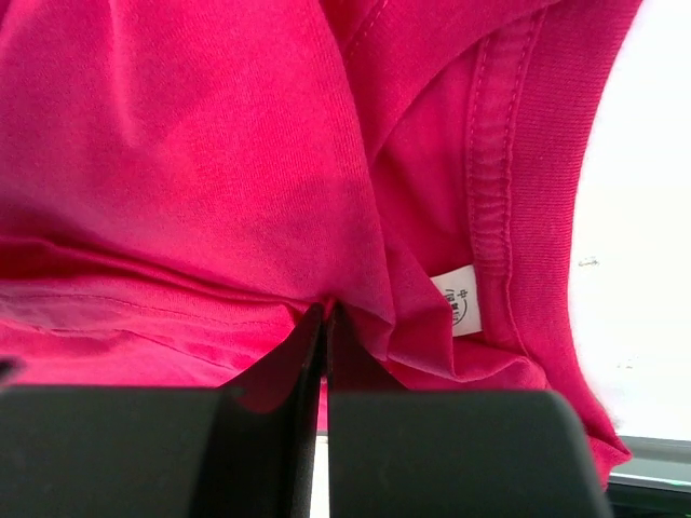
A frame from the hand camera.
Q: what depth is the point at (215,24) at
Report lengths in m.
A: Estimated at 0.083 m.
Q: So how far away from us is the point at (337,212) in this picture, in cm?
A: 11.2 cm from the camera.
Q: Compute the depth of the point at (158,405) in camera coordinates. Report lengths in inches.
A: 1.3 in or so.
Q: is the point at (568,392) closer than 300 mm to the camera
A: Yes.
